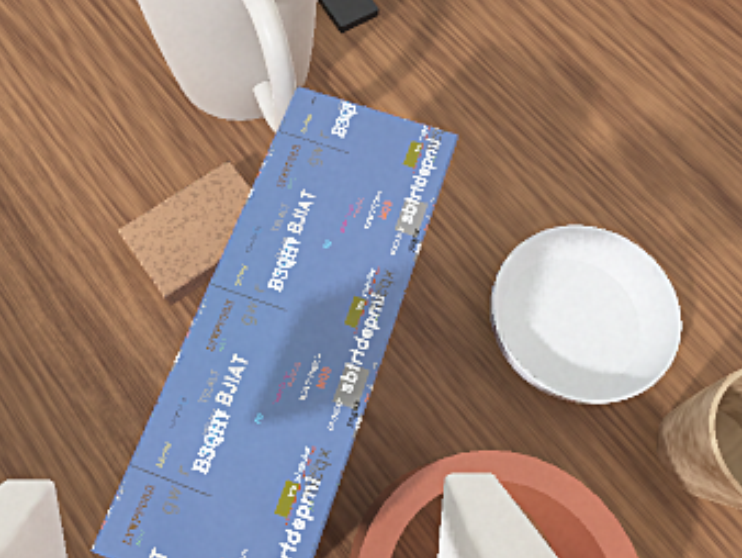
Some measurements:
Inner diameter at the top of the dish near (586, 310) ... 0.077 metres
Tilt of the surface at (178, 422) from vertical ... 90°
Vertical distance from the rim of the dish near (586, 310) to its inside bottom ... 0.017 metres
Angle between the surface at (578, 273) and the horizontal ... 1°
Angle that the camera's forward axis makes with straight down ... 22°
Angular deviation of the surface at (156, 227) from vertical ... 90°
